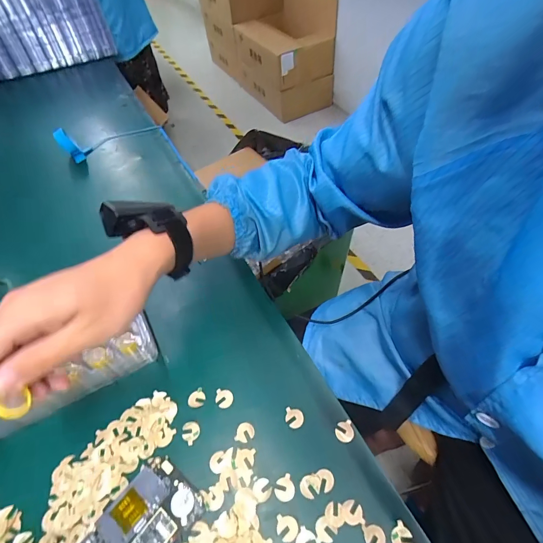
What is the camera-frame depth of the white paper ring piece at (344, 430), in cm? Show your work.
Opposite edges: (347, 419), (347, 443)
True size parallel to the image plane ≈ 2.3 cm
Size in the image = 443 − 419 = 24 px
Focal length ≈ 330 px
Depth = focal length × true size ÷ size in the image = 330 × 2.3 ÷ 24 = 31.6 cm
